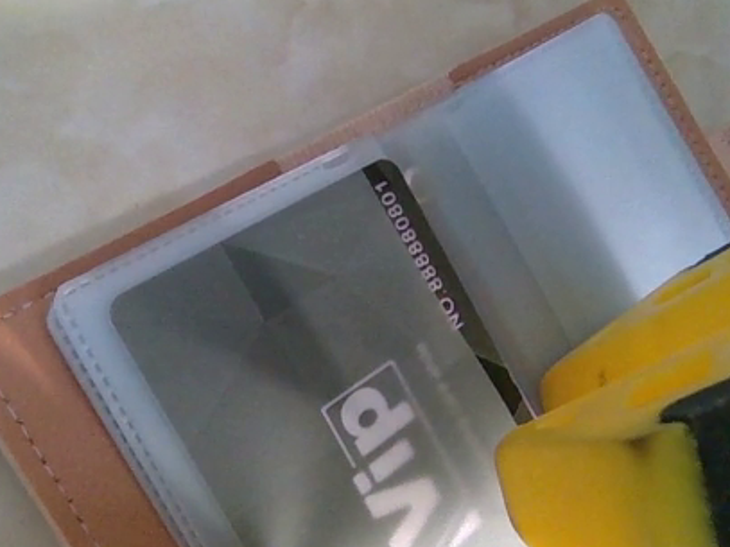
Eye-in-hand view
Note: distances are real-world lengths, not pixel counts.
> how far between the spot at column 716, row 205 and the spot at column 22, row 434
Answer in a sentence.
I'd say 14.5 cm.
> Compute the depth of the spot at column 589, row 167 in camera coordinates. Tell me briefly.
Close to 14.3 cm.
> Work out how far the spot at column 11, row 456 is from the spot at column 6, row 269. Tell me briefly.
About 2.7 cm.
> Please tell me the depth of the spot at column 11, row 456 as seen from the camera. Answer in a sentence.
It's 8.5 cm away.
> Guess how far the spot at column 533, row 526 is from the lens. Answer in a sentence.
Its depth is about 9.6 cm.
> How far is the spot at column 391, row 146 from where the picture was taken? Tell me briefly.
Estimated at 12.1 cm.
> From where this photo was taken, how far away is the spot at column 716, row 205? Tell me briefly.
16.1 cm or so.
